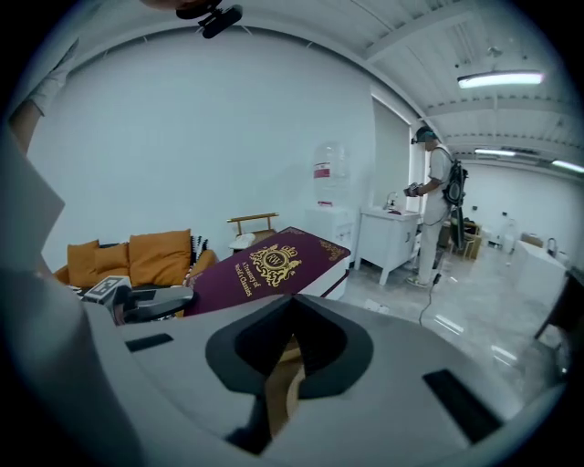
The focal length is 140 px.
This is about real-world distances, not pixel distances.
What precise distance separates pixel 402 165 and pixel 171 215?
11.029 feet

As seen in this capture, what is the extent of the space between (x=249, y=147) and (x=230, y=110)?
0.357 metres

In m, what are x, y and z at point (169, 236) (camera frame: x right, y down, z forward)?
(-0.894, 0.058, 0.768)

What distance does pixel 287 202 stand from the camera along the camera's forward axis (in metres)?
1.212

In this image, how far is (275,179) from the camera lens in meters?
1.121

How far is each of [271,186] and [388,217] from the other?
118.5cm

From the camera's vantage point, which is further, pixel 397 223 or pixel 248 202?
pixel 397 223

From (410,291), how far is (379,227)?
2.589 ft

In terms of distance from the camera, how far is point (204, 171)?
2.916 feet

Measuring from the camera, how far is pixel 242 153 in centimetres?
96.9

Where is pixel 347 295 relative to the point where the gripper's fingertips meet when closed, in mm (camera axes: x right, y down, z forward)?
(504, 611, 1155)

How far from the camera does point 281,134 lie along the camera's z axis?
1.051 m

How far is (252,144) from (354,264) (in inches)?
69.33

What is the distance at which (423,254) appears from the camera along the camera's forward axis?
1.183 m

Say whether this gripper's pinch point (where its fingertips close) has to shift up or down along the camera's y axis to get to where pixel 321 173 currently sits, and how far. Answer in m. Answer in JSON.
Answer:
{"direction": "up", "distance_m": 0.443}

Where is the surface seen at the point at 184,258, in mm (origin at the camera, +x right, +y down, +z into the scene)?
(-761, 205, 780)

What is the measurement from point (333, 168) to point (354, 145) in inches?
31.46

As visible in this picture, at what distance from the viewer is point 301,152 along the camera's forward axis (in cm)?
115.6

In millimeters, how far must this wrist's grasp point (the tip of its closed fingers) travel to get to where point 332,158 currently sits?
995

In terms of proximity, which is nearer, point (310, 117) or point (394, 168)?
point (310, 117)

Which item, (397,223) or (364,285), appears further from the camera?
(364,285)

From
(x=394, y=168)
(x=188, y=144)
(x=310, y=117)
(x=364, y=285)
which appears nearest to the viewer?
(x=188, y=144)

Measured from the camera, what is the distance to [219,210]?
0.998 meters

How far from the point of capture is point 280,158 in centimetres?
109.6

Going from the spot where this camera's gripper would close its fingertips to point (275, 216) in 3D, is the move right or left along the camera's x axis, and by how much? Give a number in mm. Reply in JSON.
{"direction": "left", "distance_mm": 171}

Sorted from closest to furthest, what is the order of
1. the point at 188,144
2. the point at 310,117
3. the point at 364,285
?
the point at 188,144 → the point at 310,117 → the point at 364,285

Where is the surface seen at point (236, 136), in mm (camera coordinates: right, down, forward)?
(-472, -720, 919)
